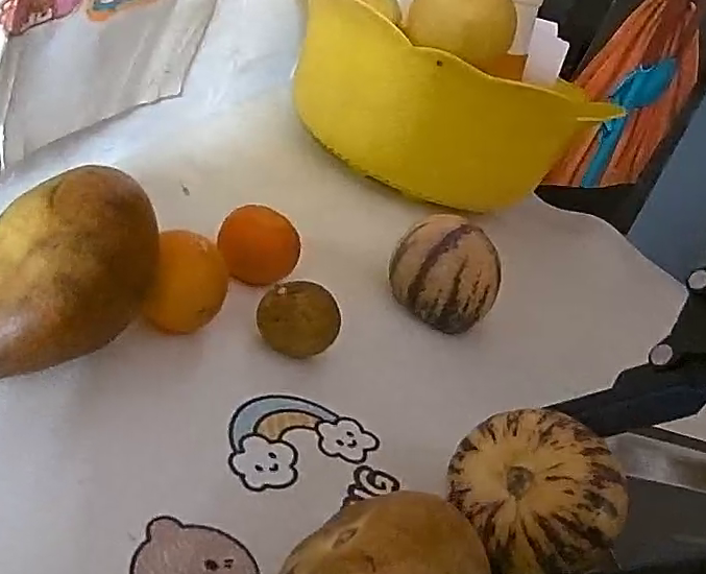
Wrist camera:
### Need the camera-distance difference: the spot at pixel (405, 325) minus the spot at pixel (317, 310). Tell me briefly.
About 0.060 m further away.

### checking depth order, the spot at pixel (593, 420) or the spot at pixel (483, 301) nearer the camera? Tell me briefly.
I'd say the spot at pixel (593, 420).

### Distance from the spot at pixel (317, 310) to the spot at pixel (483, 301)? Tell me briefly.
It's about 0.091 m.

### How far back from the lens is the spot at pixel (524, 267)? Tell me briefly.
About 0.440 m.

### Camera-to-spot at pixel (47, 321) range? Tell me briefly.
Approximately 0.194 m.

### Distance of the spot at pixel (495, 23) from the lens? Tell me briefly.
0.365 m, roughly.

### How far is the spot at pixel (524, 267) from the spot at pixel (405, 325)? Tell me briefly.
I'd say 0.141 m.

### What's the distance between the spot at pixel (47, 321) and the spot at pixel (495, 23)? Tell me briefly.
My estimate is 0.267 m.

